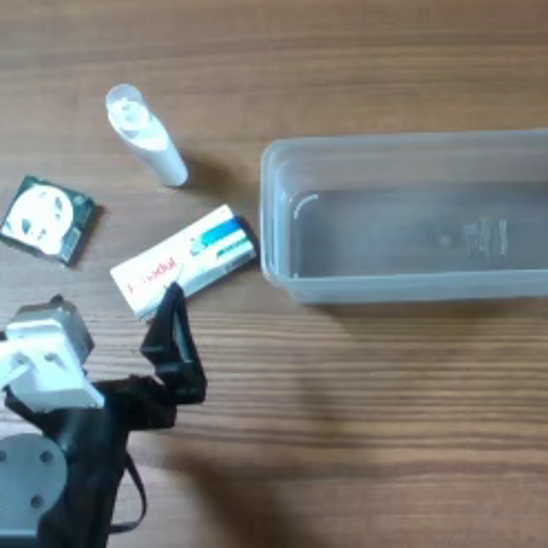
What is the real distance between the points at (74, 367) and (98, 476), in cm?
8.0
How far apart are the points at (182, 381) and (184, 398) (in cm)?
3.0
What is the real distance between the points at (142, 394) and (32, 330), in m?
0.117
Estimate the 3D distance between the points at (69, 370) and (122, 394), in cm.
4.5
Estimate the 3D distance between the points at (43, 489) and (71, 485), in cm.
1.9
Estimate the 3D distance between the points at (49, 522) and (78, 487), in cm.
2.7
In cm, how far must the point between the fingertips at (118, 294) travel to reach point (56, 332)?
5.6
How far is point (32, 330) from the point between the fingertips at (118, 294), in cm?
6.7
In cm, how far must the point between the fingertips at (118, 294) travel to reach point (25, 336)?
7.3
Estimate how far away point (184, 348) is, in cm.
74.3
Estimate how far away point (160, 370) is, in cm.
70.5
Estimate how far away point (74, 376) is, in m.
0.698
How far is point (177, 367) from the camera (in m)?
0.702
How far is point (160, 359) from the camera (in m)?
0.697
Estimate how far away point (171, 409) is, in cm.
72.3
